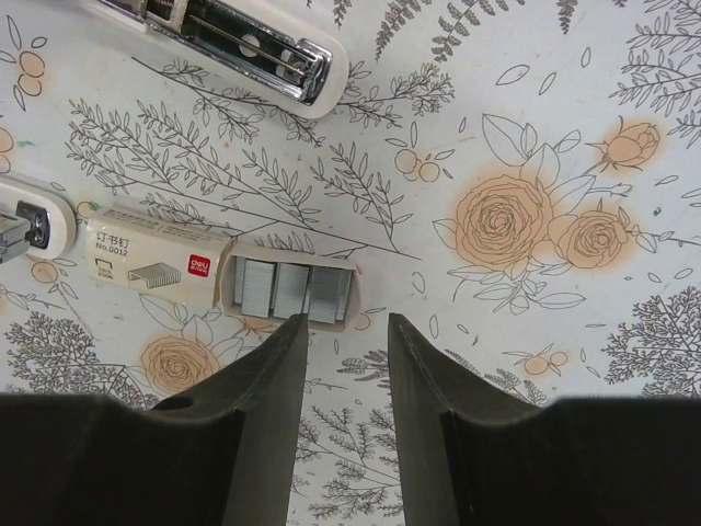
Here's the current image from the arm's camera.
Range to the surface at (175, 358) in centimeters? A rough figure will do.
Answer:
22
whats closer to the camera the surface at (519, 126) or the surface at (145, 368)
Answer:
surface at (519, 126)
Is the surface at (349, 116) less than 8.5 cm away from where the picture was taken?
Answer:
no
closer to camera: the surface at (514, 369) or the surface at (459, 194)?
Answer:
surface at (459, 194)
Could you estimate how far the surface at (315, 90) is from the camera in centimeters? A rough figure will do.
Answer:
15
